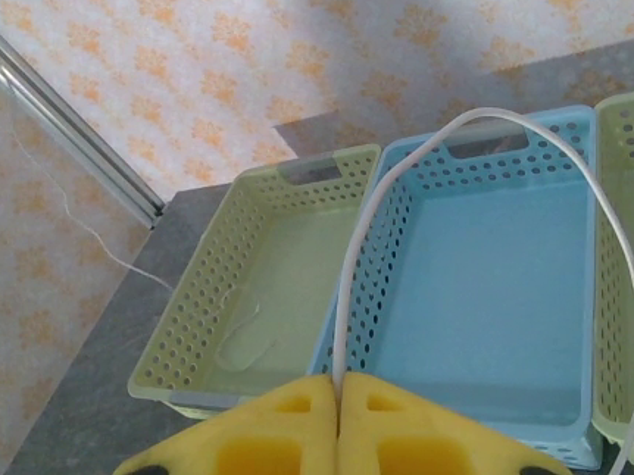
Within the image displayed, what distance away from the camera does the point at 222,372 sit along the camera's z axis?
63.0 cm

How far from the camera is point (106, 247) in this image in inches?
37.00

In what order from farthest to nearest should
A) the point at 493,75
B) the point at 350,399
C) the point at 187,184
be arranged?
the point at 187,184 → the point at 493,75 → the point at 350,399

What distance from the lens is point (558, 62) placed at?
0.55 m

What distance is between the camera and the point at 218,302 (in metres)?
0.67

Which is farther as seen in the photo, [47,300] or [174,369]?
[47,300]

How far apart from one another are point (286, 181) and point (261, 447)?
62.6 centimetres

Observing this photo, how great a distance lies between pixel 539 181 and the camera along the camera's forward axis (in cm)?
55.4

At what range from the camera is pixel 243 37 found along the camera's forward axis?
654mm

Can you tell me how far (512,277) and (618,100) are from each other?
0.18m

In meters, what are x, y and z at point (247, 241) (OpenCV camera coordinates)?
(-0.084, 0.004, 0.714)

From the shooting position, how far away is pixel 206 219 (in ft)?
2.80

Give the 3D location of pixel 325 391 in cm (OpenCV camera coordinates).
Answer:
(0.1, 2.2, 8.5)

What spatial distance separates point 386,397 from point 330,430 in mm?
12

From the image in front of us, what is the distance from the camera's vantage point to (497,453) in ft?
0.22

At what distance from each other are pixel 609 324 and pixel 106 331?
25.05 inches

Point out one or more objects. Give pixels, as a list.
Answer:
- white cable (490,111)

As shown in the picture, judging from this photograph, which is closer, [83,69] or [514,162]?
[514,162]
